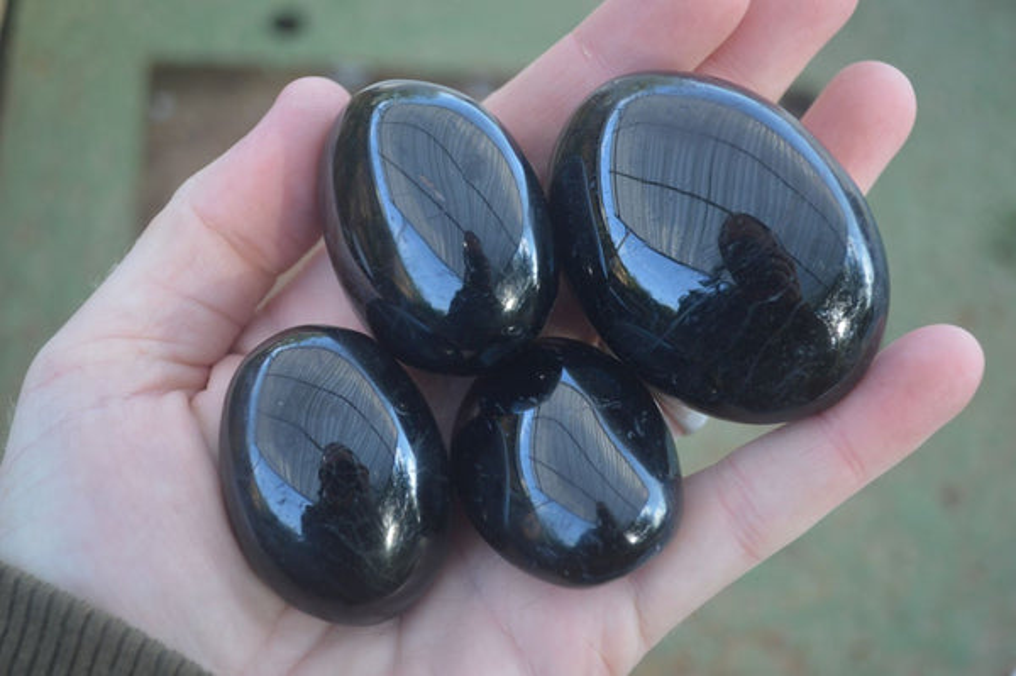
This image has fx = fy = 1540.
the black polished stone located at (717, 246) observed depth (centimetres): 26
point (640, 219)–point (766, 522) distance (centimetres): 6
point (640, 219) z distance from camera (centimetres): 26
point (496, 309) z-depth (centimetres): 26
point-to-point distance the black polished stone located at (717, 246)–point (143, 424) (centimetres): 10
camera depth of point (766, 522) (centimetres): 27
